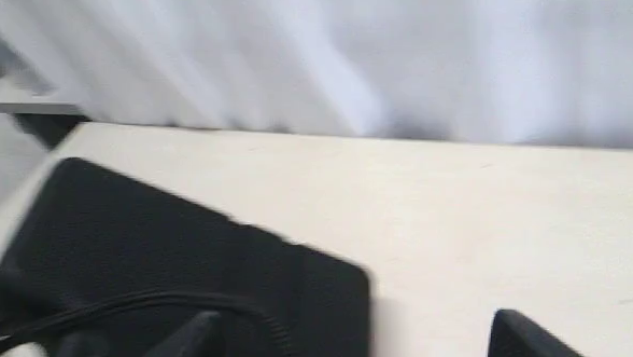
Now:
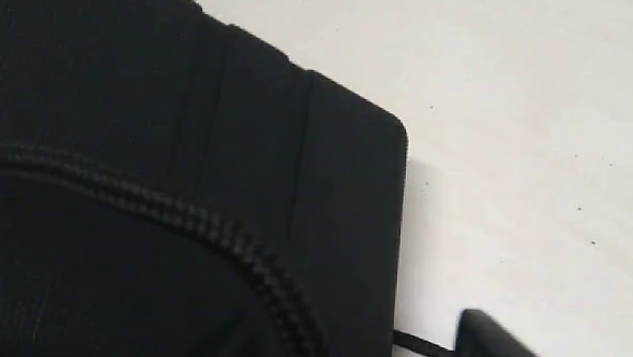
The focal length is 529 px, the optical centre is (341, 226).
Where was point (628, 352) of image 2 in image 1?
out of view
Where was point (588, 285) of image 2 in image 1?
out of view
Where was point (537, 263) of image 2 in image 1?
out of view
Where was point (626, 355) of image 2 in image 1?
out of view
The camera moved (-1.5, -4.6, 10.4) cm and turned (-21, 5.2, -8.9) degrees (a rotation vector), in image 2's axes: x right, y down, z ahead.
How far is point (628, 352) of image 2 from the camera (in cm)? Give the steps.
Match in image 1: out of view, so can't triangulate
Depth: about 23.5 cm
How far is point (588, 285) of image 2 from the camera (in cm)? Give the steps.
Match in image 1: out of view, so can't triangulate
Depth: about 24.9 cm
